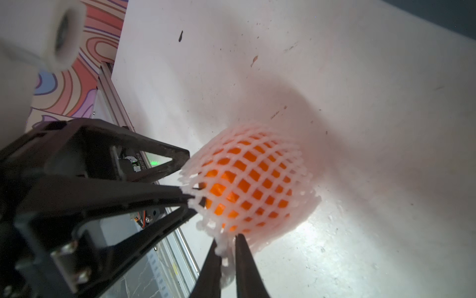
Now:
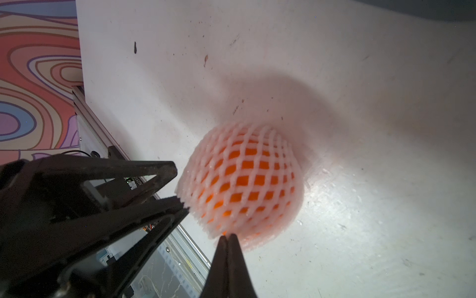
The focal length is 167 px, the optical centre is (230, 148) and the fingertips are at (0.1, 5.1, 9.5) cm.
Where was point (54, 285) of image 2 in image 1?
[67, 236]
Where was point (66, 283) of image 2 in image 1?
[75, 242]
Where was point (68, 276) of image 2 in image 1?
[80, 234]
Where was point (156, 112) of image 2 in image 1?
[184, 102]
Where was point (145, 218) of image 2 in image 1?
[163, 199]
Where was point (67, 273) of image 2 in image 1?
[80, 230]
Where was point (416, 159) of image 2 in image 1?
out of view
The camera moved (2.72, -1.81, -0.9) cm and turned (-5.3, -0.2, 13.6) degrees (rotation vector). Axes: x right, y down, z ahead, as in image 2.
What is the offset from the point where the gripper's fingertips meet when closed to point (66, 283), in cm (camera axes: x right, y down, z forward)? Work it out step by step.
In image 1: (75, 242)
Lens distortion: small
Corrected for the turn = (75, 242) rotated by (5.3, 0.2, -13.6) degrees = (108, 254)
Shift in x = 108 − 66 = 42 px
Pixels from centre = 108 − 230 = -122 px
Depth = (focal length × move right − pixels from centre × move ahead) / shift = (167 × 2.72 − (-122) × (-0.9)) / 42 = (454.24 − 109.8) / 42 = 344.44 / 42 = 8.2 cm
Right of the camera ≈ -8.1 cm
Down from the camera ≈ 6.2 cm
From the fingertips = (right, down, depth) − fingertips = (-8.1, 6.2, 8.2) − (0.1, 5.1, 9.5) = (-8.2, 1.1, -1.3) cm
Would closing now pinch that exact spot? no
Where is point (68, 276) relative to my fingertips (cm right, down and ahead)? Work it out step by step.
In image 1: (80, 234)
Lens distortion: small
Corrected for the turn = (80, 234) rotated by (5.3, 0.2, -13.6) degrees = (110, 246)
Shift in x = 110 − 68 = 42 px
Pixels from centre = 110 − 230 = -120 px
Depth = (focal length × move right − pixels from centre × move ahead) / shift = (167 × 2.72 − (-120) × (-0.9)) / 42 = (454.24 − 108) / 42 = 346.24 / 42 = 8.2 cm
Right of the camera ≈ -8.0 cm
Down from the camera ≈ 5.9 cm
From the fingertips = (right, down, depth) − fingertips = (-8.0, 5.9, 8.2) − (0.1, 5.1, 9.5) = (-8.1, 0.8, -1.3) cm
Would closing now pinch that exact spot? no
